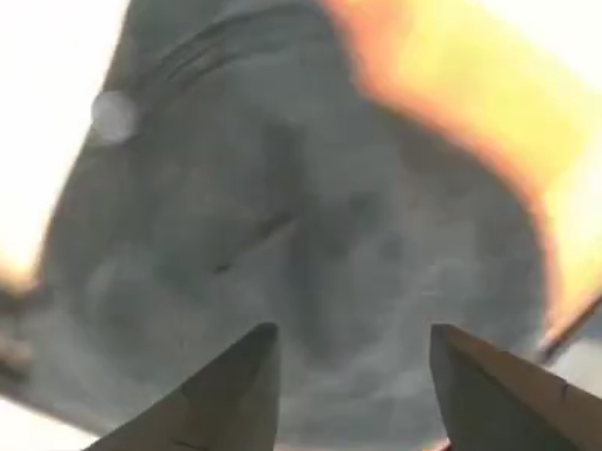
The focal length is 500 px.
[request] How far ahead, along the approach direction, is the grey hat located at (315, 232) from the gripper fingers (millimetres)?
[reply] Approximately 137 millimetres.
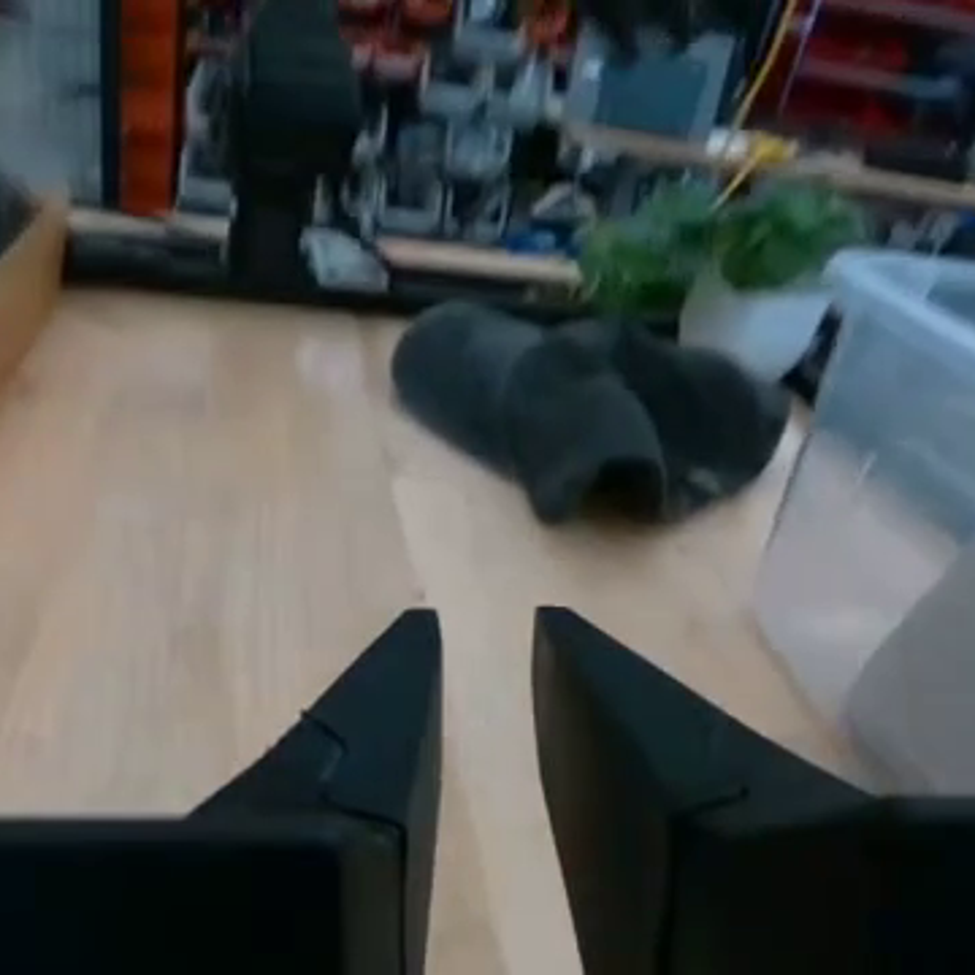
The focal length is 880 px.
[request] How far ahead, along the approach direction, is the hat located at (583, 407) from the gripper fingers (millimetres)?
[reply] Approximately 310 millimetres.
